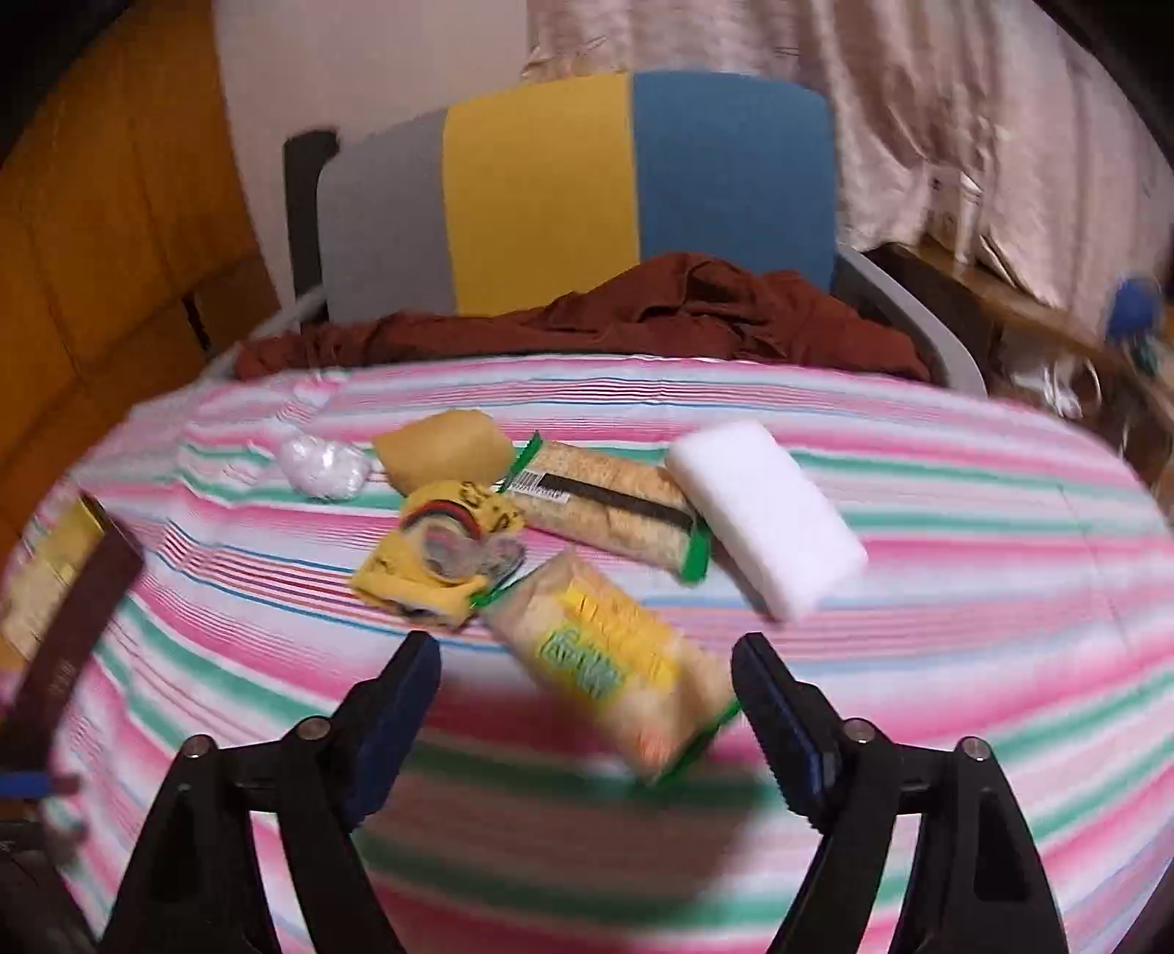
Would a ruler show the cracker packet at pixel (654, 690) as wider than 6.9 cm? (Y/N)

N

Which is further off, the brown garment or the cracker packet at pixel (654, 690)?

brown garment

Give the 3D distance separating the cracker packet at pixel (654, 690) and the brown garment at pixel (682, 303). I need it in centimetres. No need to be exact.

43

